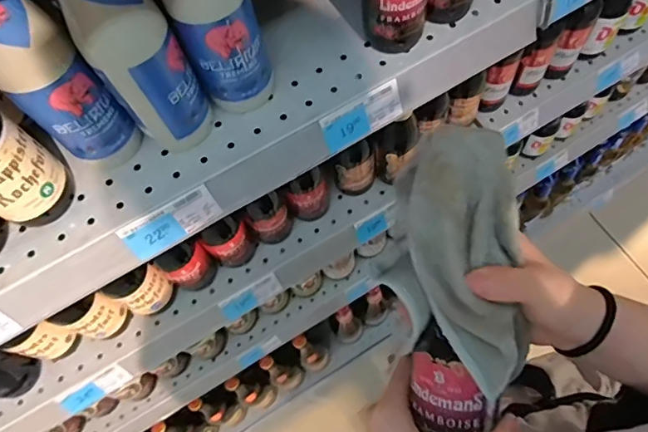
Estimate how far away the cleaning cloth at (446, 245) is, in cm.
29.8
